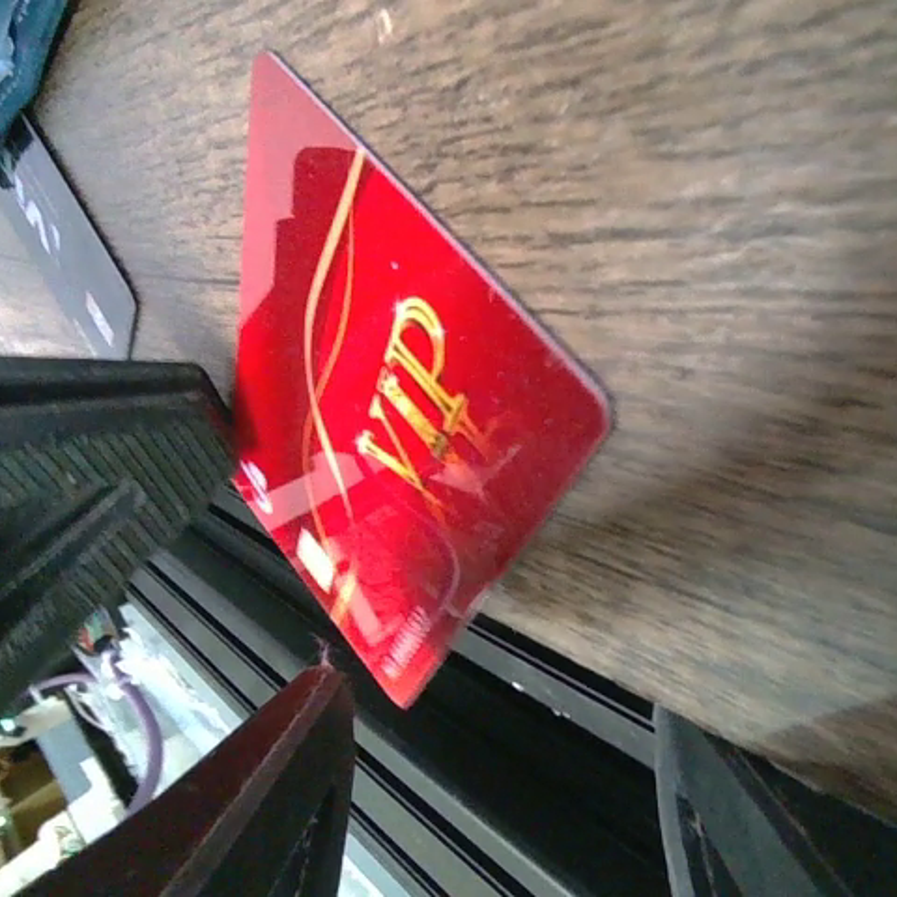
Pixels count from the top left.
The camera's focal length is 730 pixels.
<question>If someone wants to set a spoon beside the black card located at (73, 245) on the same side as the gripper, which side, right or left, in the camera's view should they use?</question>
<answer>Right.</answer>
<question>Would the red VIP credit card located at (395, 430) need a longer hook than the black card located at (73, 245) to pull it in to the camera?</question>
<answer>No.</answer>
<question>If the picture were flipped upside down, would the black card located at (73, 245) be above the red VIP credit card located at (395, 430)?</question>
<answer>No.</answer>
<question>Which way should the camera pan to push the black card located at (73, 245) further from the centre of the view, left or right?</question>
<answer>Right.</answer>
